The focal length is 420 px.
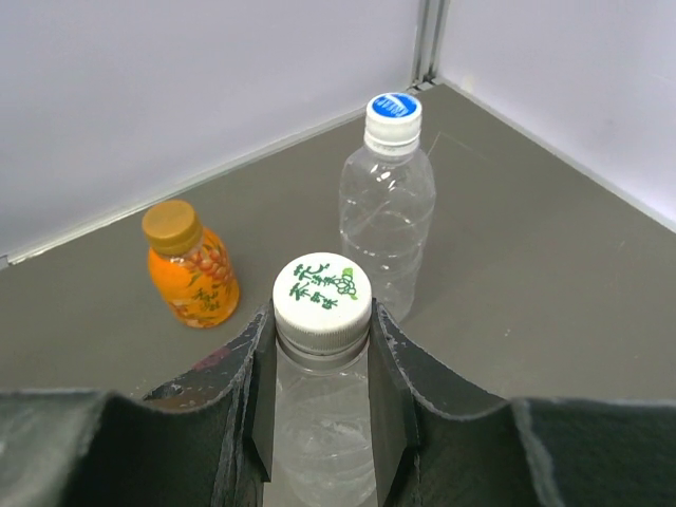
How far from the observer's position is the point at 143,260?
430 millimetres

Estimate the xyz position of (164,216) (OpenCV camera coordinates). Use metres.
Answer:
(-0.128, -0.030, 0.305)

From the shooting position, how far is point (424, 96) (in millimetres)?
611

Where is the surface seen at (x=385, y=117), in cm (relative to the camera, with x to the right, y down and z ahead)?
(2.5, -7.4, 21.8)

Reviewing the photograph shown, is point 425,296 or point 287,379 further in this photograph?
point 425,296

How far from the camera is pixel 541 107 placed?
550mm

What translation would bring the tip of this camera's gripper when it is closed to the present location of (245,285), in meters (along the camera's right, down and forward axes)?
(-0.087, 0.008, 0.259)

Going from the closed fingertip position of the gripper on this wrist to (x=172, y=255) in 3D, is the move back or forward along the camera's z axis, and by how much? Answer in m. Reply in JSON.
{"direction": "forward", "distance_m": 0.158}

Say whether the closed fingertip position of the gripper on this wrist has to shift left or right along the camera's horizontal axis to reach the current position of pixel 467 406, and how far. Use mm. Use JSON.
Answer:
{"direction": "right", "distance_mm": 26}

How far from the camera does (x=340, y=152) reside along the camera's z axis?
53.1 cm

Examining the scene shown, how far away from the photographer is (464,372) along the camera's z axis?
0.09 metres

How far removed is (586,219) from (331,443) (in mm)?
416

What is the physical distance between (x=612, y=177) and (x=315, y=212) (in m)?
0.37

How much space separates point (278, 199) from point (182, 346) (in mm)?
198

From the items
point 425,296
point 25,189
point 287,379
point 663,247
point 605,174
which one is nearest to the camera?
point 287,379

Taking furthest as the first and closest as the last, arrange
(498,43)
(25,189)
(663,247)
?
1. (498,43)
2. (25,189)
3. (663,247)

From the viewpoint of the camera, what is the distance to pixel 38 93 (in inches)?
16.13

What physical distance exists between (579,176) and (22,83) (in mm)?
612

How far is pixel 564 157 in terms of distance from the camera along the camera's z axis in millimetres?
539

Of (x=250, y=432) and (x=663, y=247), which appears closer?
(x=250, y=432)

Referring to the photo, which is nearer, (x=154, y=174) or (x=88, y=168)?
(x=88, y=168)

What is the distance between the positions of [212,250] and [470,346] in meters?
0.24

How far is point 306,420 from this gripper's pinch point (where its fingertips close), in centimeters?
4.6

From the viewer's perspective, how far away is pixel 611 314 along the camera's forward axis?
0.38 metres

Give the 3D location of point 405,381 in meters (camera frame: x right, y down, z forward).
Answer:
(0.013, 0.025, 0.081)

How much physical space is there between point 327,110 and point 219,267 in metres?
0.38

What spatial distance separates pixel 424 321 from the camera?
0.38m
